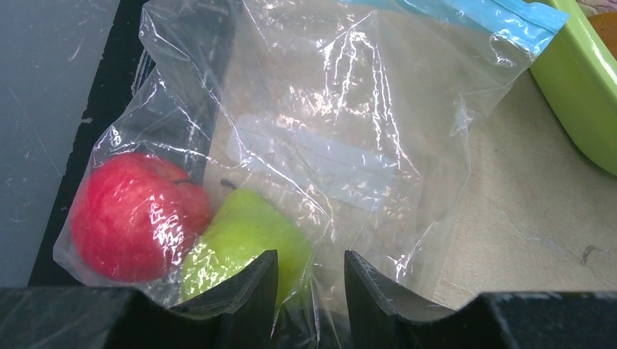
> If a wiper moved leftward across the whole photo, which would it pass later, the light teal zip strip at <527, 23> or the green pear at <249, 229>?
the green pear
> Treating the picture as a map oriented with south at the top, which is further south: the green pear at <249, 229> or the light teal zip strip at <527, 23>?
the light teal zip strip
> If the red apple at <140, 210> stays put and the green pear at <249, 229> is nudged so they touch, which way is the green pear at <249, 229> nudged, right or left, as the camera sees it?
left
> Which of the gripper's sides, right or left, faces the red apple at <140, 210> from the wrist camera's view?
left
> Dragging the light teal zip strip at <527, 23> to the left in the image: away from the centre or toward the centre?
toward the centre
